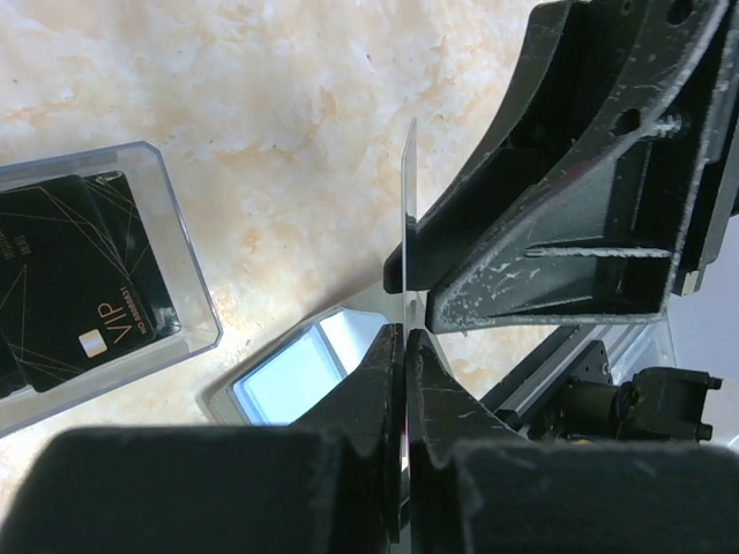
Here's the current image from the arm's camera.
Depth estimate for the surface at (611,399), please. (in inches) It's roughly 18.7 in from the lens.
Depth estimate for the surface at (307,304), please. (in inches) It's roughly 13.3 in from the lens.
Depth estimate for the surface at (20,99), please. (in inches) It's roughly 9.5 in from the lens.
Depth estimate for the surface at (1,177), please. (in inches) It's roughly 9.3 in from the lens.
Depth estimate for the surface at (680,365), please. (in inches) It's roughly 29.3 in from the lens.
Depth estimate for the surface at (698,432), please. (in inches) It's roughly 15.6 in from the lens.
